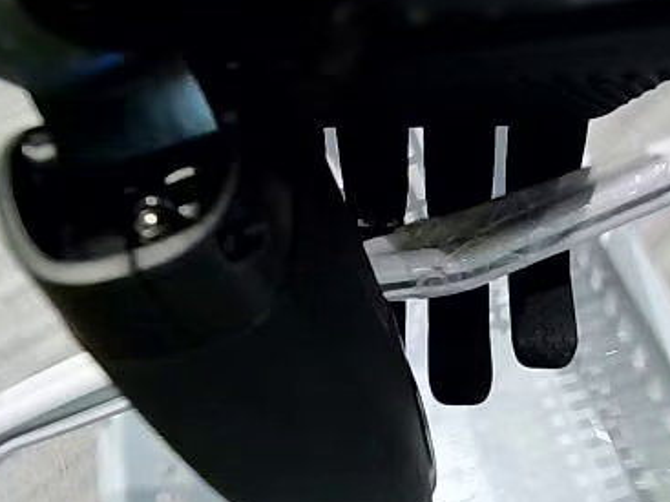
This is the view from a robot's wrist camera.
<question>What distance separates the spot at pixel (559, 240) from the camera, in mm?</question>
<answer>~106 mm</answer>
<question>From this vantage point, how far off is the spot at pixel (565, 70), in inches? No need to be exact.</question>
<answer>~2 in</answer>
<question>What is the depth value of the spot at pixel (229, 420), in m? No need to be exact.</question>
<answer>~0.07 m</answer>
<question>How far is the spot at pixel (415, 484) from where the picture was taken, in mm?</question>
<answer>~83 mm</answer>
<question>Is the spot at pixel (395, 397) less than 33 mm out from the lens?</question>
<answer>no</answer>
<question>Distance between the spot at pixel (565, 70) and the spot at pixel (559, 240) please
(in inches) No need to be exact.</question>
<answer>~2 in</answer>
